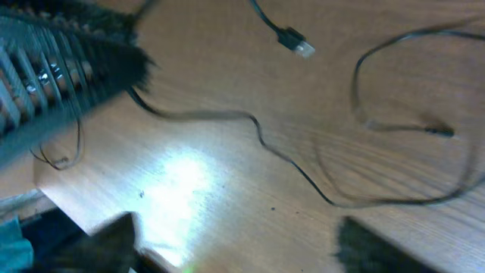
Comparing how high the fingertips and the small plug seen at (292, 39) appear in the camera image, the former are lower.
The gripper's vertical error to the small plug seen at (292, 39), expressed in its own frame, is 2.2 in up.
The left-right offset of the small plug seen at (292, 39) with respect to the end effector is 2.3 in right.
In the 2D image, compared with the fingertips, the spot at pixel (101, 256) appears lower.
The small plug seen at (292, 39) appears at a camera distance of 11.1 in.
